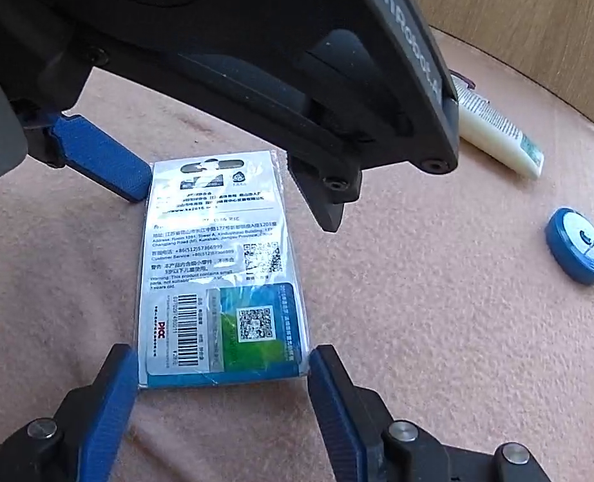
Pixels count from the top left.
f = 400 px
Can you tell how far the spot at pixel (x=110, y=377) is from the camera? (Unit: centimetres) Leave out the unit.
9.1

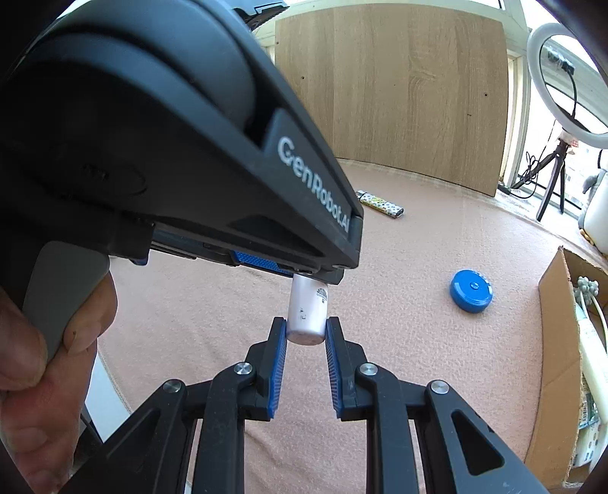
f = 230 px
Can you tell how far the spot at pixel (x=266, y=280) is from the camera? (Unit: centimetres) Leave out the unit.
24.6

